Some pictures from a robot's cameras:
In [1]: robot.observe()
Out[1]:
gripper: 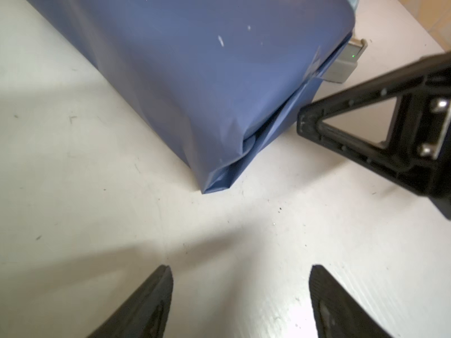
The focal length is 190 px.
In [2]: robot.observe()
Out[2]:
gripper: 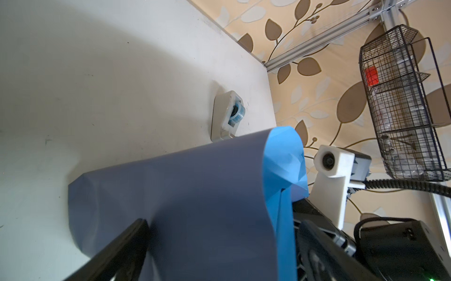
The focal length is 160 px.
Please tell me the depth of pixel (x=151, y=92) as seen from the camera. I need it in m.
That's 0.257 m.
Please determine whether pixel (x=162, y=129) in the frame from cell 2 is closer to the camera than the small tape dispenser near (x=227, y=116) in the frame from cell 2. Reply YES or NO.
YES.
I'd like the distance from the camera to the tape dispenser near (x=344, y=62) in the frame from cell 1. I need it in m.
Roughly 0.205 m from the viewpoint.
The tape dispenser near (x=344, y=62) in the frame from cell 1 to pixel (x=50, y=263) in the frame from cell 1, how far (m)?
They're about 0.296 m apart.
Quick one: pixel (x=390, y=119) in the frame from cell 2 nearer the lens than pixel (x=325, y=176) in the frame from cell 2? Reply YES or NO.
NO.
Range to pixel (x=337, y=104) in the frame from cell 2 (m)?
Estimated at 0.611 m.
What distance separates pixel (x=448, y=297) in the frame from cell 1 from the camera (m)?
0.148 m.
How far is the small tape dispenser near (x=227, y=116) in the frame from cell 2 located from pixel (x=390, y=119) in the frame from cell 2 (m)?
0.492 m or so.
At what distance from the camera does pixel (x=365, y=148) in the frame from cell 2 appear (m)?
About 0.561 m from the camera.
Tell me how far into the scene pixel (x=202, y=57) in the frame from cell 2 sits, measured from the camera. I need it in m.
Roughly 0.374 m from the viewpoint.
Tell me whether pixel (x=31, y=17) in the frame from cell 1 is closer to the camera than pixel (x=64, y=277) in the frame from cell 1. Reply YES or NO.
NO.
